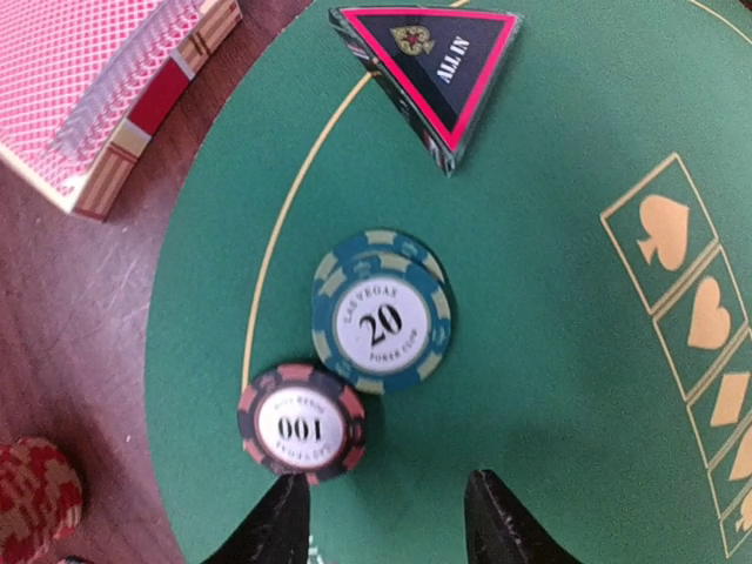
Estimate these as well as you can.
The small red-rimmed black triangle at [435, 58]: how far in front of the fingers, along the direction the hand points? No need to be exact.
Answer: Something like 3 inches.
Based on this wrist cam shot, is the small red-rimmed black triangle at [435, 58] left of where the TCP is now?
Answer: no
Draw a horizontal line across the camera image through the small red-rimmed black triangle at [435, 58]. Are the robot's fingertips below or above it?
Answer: The robot's fingertips appear below the small red-rimmed black triangle at [435, 58] in the camera image.
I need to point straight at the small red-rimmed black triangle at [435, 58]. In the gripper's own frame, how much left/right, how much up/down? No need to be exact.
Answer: Move the gripper 1 inch to the right and 4 inches up.
